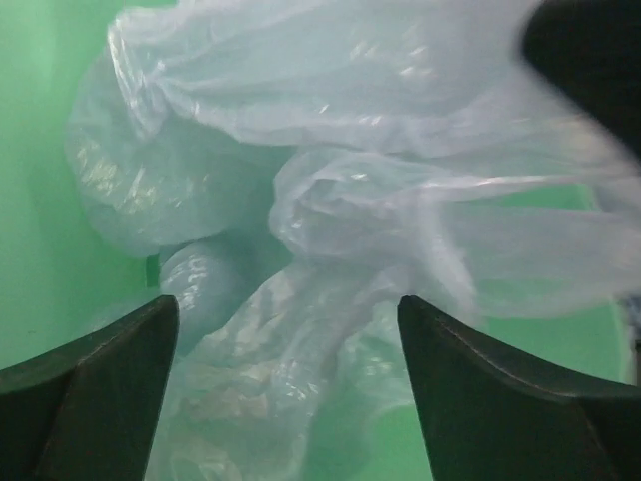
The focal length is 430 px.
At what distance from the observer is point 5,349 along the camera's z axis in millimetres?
130

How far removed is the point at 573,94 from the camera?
8.2 centimetres

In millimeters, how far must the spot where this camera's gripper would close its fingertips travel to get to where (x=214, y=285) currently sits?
38

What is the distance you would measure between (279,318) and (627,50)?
4.62 inches

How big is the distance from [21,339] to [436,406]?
0.436 ft

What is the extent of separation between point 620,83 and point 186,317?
0.148 metres

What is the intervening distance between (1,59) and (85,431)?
4.82 inches

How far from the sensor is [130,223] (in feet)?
0.501

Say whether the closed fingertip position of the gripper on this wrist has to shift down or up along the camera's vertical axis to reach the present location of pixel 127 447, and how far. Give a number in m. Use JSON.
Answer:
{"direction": "down", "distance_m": 0.030}

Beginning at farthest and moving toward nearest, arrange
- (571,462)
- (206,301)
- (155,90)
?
(206,301) → (155,90) → (571,462)

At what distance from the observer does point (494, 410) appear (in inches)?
3.24

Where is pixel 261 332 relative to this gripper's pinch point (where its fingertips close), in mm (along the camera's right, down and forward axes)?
(-10, 12, 4)

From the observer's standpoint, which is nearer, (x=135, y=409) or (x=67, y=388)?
(x=67, y=388)

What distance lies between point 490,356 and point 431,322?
0.029m

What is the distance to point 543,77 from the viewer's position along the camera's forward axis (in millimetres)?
84

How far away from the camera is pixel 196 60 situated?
4.55 inches

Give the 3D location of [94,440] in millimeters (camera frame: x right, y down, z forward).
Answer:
(-46, 41, 84)

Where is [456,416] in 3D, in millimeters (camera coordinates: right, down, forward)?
(31, 41, 101)

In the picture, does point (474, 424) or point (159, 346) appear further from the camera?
point (159, 346)

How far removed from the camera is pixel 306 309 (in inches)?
5.92

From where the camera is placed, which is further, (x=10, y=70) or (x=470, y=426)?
(x=10, y=70)

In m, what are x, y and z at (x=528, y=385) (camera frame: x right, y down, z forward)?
(0.035, 0.024, 0.073)

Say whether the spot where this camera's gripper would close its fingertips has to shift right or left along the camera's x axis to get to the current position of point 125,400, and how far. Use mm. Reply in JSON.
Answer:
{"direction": "left", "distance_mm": 36}

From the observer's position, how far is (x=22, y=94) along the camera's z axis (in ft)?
0.463

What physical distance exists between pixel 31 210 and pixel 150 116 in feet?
0.201

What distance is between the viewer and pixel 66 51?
0.147m

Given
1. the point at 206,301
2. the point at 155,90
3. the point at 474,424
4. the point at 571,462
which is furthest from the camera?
the point at 206,301
